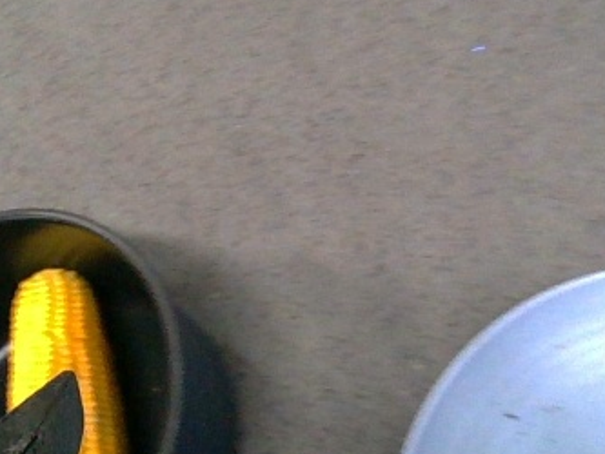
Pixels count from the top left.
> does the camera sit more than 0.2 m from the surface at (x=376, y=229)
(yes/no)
Yes.
